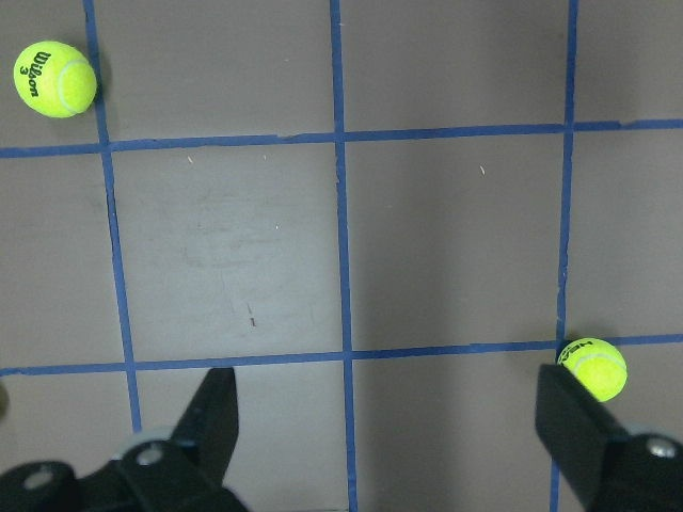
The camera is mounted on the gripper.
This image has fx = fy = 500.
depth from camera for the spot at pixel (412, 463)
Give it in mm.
Depth: 581 mm.
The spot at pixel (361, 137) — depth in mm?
Approximately 515 mm.
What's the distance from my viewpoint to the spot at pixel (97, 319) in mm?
Roughly 538 mm.
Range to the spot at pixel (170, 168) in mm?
Roughly 513 mm from the viewpoint.
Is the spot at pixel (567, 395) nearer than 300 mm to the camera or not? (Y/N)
Y
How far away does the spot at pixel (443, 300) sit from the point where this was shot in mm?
549 mm or so.
